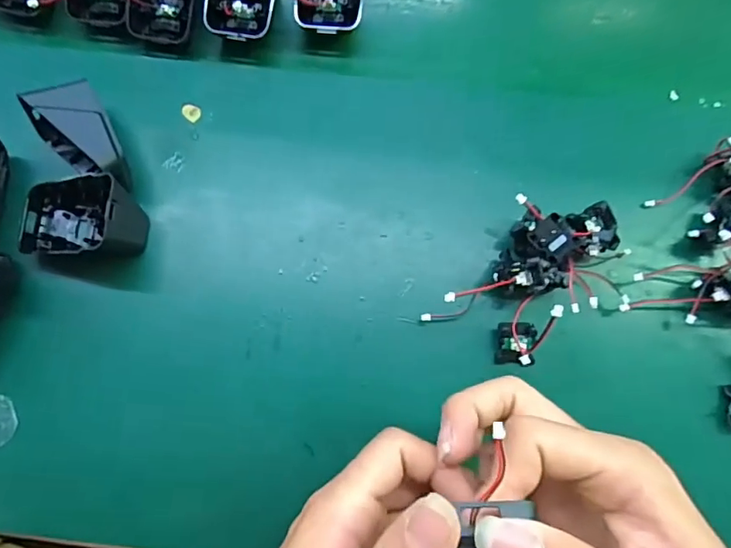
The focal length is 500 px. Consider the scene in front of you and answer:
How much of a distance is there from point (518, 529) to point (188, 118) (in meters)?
0.285

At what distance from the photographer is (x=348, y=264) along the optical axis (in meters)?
0.298

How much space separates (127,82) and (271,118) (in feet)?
0.349

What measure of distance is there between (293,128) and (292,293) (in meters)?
0.107

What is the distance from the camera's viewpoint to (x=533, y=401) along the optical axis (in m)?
0.220

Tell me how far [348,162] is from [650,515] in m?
0.232

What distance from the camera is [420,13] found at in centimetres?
35.9

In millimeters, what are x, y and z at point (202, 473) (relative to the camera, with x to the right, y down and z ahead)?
(-99, 120, 288)

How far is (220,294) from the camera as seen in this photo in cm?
29.0

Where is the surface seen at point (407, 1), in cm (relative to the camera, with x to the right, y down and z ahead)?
(2.8, -19.2, 35.8)

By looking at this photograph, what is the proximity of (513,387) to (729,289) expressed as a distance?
16.5cm

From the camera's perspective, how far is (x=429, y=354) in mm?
301

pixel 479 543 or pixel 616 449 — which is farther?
pixel 616 449

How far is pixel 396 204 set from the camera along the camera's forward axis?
30.8 cm

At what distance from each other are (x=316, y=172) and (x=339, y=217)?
3.2cm

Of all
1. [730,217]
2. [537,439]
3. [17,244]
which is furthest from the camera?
[730,217]

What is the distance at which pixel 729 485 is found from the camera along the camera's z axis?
31.4 cm

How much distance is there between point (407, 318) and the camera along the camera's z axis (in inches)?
11.71

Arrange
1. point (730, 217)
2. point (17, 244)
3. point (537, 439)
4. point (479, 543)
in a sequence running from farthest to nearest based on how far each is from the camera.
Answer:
point (730, 217) → point (17, 244) → point (537, 439) → point (479, 543)

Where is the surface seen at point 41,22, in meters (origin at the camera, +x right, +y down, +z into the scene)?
(-0.221, -0.171, 0.321)

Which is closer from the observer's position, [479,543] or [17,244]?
[479,543]

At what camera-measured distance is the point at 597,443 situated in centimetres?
18.8

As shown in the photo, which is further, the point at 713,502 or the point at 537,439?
the point at 713,502
